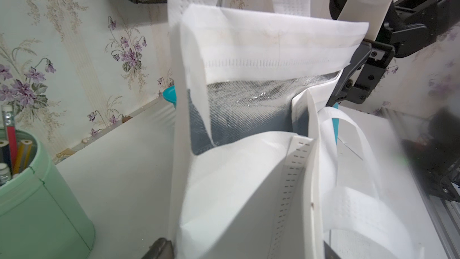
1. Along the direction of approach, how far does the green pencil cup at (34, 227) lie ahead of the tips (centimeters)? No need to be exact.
Looking down the gripper's axis, the fingertips are behind the green pencil cup at (34, 227) by 6 centimeters.
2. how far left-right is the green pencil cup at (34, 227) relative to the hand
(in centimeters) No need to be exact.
I need to move sideways to line up with the green pencil cup at (34, 227), and the move is 19 centimeters left.
